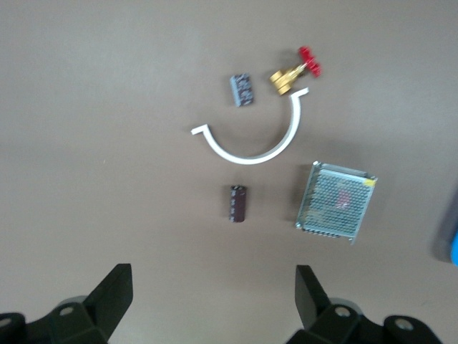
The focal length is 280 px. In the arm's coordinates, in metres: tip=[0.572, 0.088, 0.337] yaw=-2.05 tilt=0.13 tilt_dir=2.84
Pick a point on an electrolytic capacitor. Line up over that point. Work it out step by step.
Electrolytic capacitor: pixel (237, 190)
Spot straight below the gripper: (220, 168)
Offset right in the picture ≈ 0.029 m
Offset up in the picture ≈ -0.036 m
Picture right, in the arm's axes = (cos(yaw), sin(yaw)) = (cos(-2.05), sin(-2.05)) = (-0.461, -0.887)
Picture up, in the arm's axes = (-sin(yaw), cos(yaw)) = (0.887, -0.461)
Move = offset right × picture right + offset up × picture up = 0.029 × (-0.461, -0.887) + (-0.036) × (0.887, -0.461) = (-0.045, -0.009) m
Goal = tip + move = (0.572, 0.088) + (-0.045, -0.009) = (0.527, 0.079) m
Distance to move = √((-0.045)² + (-0.009)²) = 0.046 m
Lined up before the move (within 0.02 m)? 0.046 ≥ 0.02, so no
